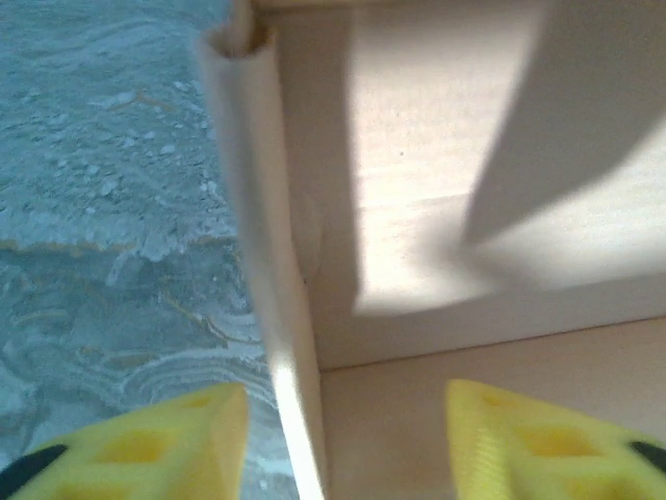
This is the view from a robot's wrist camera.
Q1. What depth would a depth sensor at the camera report for the spot at pixel (x=254, y=383) in centimetres? A rough figure will do. Tell me briefly.
A1. Looks like 13 centimeters.

Q2. depth of the spot at pixel (x=78, y=367)
(in centimetres) A rough figure will do. Tell me briefly.
A2. 12 centimeters or so.

Q3. The spot at pixel (x=106, y=328) — depth in centimetres? A rough figure will do. Tell me briefly.
A3. Approximately 13 centimeters.

Q4. distance the spot at pixel (x=59, y=155) and the spot at pixel (x=23, y=50)
(in centimetres) A rough figure will do. Tell me briefly.
A4. Roughly 4 centimeters.

Q5. From the camera, how far is the spot at pixel (x=23, y=50) in centimetres? A rough figure will do. Tell me briefly.
A5. That's 13 centimeters.

Q6. From this vantage point, how far off is the spot at pixel (x=79, y=128) in centimetres? A rough figure will do. Tell me briefly.
A6. Depth: 13 centimeters.

Q7. I need to know if the spot at pixel (x=59, y=155) is closer than 32 centimeters to the camera.
A7. Yes.

